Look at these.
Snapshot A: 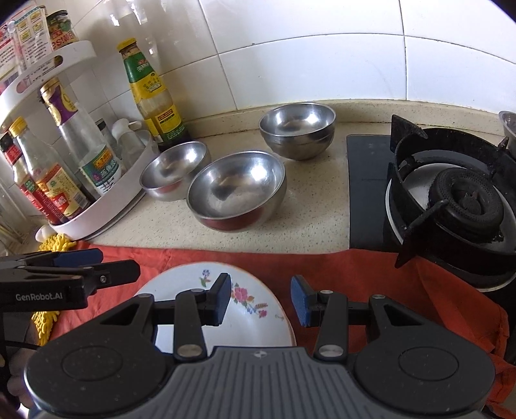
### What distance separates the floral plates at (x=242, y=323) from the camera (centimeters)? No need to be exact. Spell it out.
Nineteen centimetres

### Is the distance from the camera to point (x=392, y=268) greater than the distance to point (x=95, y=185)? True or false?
False

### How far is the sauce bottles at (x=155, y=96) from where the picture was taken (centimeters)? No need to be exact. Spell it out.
Thirty-seven centimetres

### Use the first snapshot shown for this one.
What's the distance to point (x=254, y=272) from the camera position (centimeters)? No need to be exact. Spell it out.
Twenty-four centimetres

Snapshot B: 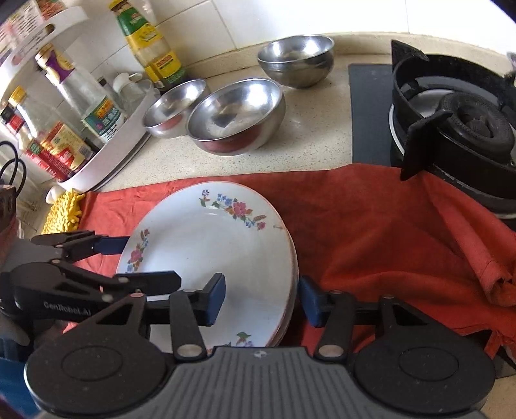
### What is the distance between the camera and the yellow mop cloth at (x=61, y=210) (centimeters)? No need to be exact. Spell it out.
Thirty-five centimetres

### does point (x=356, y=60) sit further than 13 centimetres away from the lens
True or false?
True

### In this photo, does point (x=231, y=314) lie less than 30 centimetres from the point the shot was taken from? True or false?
True

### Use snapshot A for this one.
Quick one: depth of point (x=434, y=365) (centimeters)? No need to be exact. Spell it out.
Four centimetres

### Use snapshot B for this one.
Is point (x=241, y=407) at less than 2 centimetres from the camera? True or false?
False

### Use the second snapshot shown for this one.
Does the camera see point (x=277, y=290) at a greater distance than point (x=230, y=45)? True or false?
False

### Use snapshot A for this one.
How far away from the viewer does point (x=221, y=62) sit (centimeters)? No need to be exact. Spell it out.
Thirty-seven centimetres

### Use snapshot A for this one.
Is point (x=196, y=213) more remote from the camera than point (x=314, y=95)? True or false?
False

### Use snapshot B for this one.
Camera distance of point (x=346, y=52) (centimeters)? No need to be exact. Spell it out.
Thirty-two centimetres

